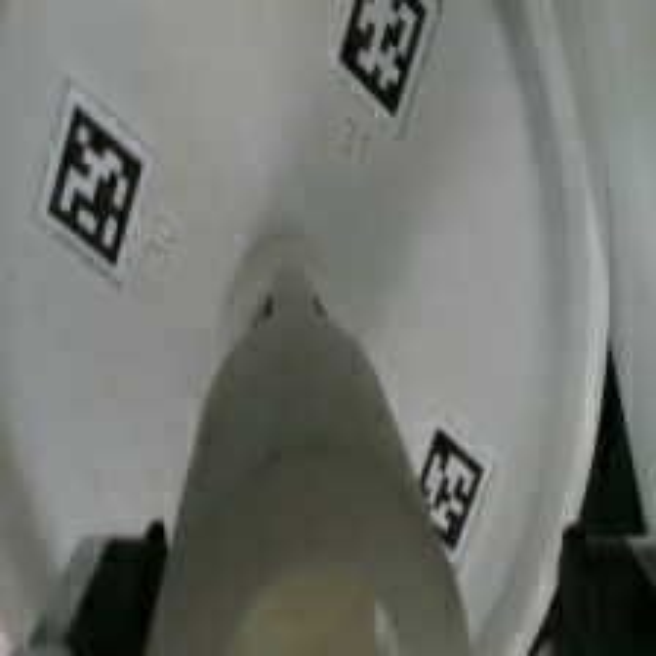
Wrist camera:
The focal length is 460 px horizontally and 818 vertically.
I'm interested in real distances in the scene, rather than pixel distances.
### Based on this photo, what's the distance between the spot at [563, 414] and the spot at [399, 332]?
Around 0.06 m

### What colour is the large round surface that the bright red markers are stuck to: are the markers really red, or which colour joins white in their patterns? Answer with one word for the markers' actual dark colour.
Black

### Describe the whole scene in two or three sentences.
A pale, rounded tapering object is in the foreground, in front of a large white round surface. Black and white square markers are stuck on the surface, some with numbers beside them. Dark gripper parts show at the bottom corners.

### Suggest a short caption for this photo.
Gripper's view of a pale tapering object

### how far past the leg at [294, 470] is the spot at [118, 253], depth-wise
Around 0.08 m

### How far is it from the leg at [294, 470] over to the disc at [265, 147]?
Around 0.09 m

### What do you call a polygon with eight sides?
An octagon

